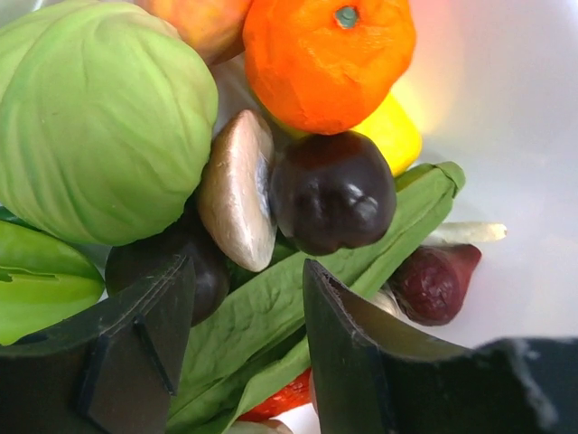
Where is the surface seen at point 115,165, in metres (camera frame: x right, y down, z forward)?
(-0.060, -0.018, 0.130)

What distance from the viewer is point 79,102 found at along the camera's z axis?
0.122m

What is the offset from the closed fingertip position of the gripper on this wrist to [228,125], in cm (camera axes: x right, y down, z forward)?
(-1.2, -6.0, 2.9)

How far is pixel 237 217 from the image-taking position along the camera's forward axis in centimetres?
17.2

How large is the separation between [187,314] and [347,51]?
11.3 cm

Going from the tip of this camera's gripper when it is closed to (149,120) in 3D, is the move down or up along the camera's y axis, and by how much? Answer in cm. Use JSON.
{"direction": "up", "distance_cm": 5.1}

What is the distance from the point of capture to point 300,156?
0.185m

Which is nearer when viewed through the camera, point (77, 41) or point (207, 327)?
point (77, 41)

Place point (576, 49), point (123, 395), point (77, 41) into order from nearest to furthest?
point (123, 395)
point (77, 41)
point (576, 49)

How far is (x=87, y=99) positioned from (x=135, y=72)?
0.060ft

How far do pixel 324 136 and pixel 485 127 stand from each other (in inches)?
3.83

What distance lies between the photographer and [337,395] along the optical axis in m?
0.079

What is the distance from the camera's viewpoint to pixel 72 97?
4.80 inches

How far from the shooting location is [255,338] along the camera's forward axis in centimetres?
20.4

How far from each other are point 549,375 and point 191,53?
0.149 metres

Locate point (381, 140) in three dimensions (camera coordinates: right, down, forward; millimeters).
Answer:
(52, -44, 229)

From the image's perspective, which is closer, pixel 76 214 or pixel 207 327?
pixel 76 214

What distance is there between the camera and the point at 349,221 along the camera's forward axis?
182 mm

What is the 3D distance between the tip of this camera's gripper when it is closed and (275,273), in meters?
0.065

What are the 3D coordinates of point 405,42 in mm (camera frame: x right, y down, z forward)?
(45, -68, 156)

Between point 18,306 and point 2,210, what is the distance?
47 millimetres

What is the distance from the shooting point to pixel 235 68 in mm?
213

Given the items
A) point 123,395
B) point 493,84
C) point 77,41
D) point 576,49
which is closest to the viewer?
point 123,395

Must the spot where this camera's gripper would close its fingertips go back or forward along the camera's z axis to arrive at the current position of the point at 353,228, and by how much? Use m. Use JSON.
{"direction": "forward", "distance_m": 0.035}

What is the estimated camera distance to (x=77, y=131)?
123mm

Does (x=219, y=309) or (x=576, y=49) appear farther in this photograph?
(x=219, y=309)

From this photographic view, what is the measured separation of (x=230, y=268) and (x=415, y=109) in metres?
0.145
